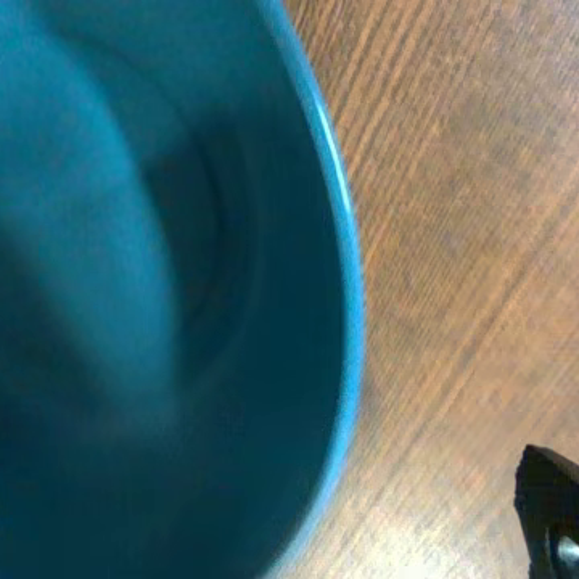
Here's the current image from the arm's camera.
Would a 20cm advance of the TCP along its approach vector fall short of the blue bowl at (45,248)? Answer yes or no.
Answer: no
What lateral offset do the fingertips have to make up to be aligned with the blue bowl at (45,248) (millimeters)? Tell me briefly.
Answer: Measured left/right from the fingertips, the blue bowl at (45,248) sits 56mm to the left.
